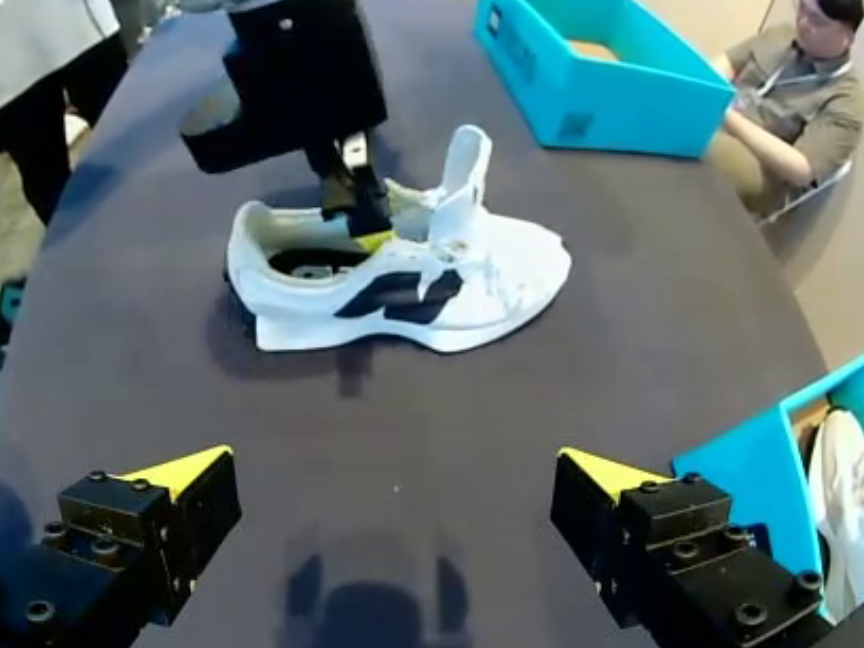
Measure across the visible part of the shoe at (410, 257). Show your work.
True size ≈ 23.9 cm
Opposite edges: (252, 314), (515, 220)
Apparent size = √((515 - 252)² + (314 - 220)²) = 279 px
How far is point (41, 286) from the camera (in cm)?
38.6
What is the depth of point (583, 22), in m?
0.713
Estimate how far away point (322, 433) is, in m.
0.334
